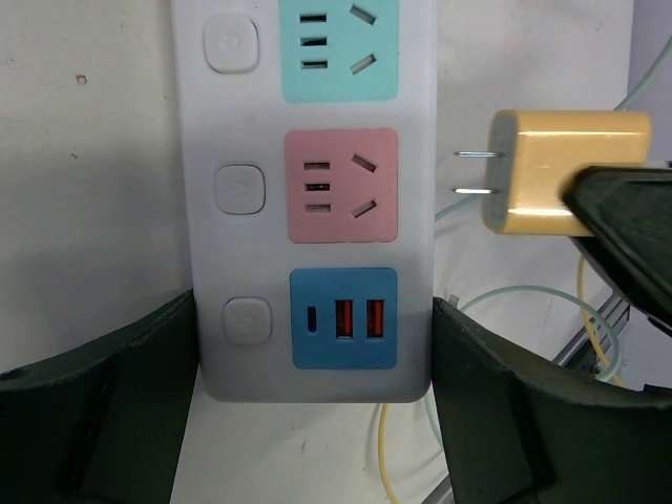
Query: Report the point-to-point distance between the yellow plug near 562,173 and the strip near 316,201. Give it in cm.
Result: 7.7 centimetres
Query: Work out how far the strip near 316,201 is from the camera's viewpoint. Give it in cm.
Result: 12.9 centimetres
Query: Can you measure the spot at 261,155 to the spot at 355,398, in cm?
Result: 8.5 centimetres
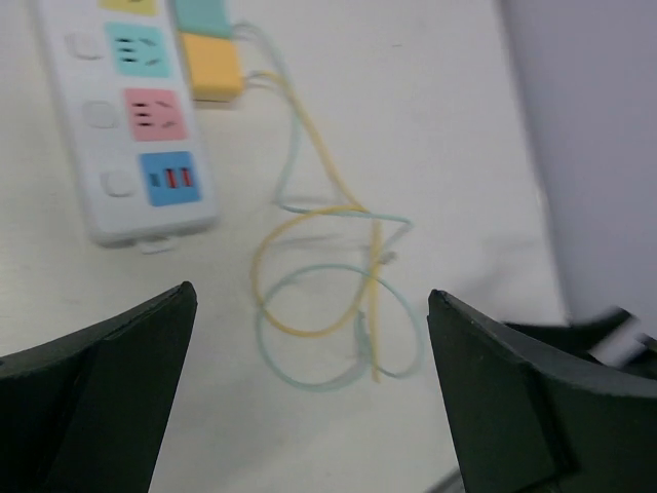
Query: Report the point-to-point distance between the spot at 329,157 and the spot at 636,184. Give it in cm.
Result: 53.7 centimetres
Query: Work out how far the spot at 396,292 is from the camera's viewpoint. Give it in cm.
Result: 41.5 centimetres
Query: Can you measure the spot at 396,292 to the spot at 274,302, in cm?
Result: 14.5 centimetres
